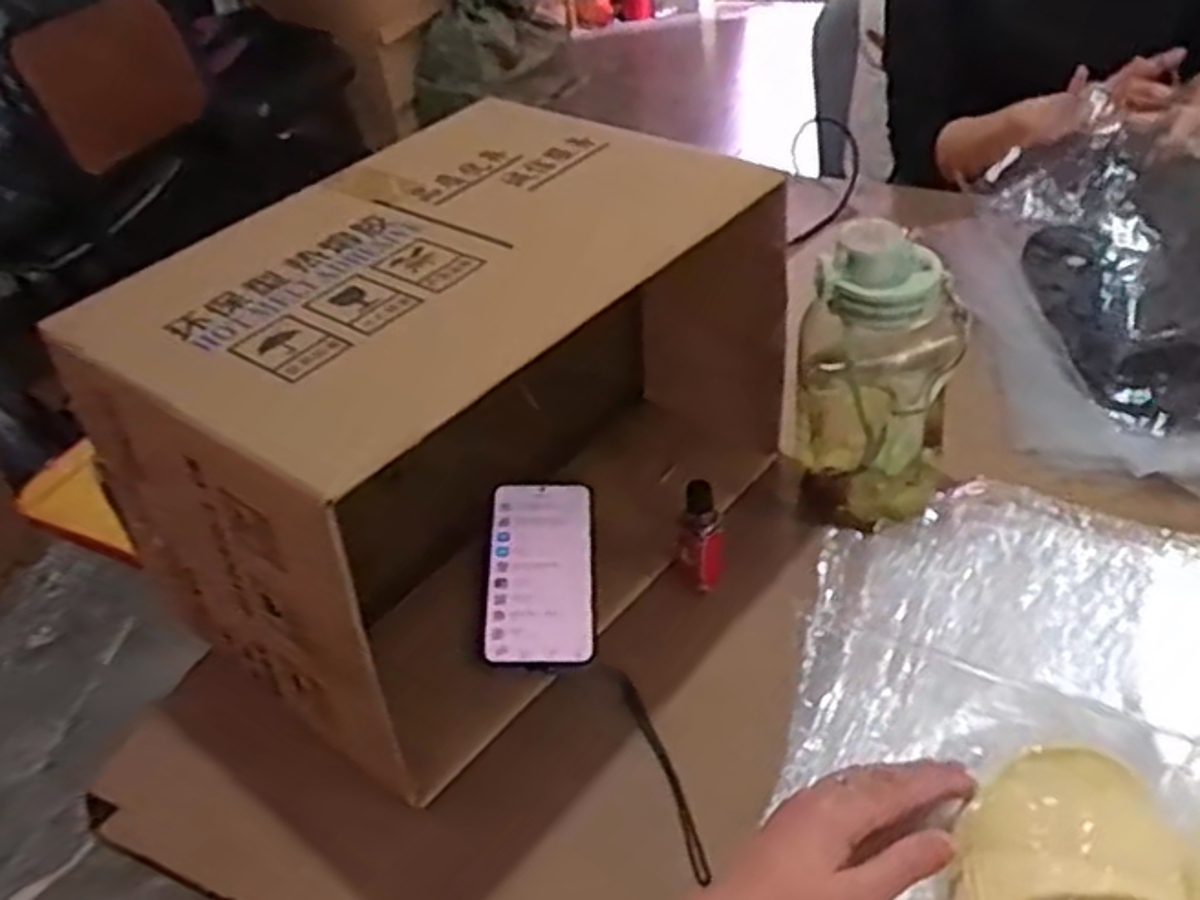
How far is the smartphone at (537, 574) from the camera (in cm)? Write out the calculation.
Edges: (536, 483), (535, 666)
Actual size parallel to the image plane ≈ 12.9 cm
Size in the image = √((536 − 535)² + (666 − 483)²) = 183 px
Focal length ≈ 1060 px
Depth = focal length × actual size / size in the image = 1060 × 12.9 / 183 = 74.7 cm
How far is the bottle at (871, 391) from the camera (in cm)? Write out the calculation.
Edges: (894, 222), (844, 526)
Actual size parallel to the image plane ≈ 21.5 cm
Size in the image = √((894 − 844)² + (526 − 222)²) = 308 px
Depth = focal length × actual size / size in the image = 1060 × 21.5 / 308 = 74.0 cm
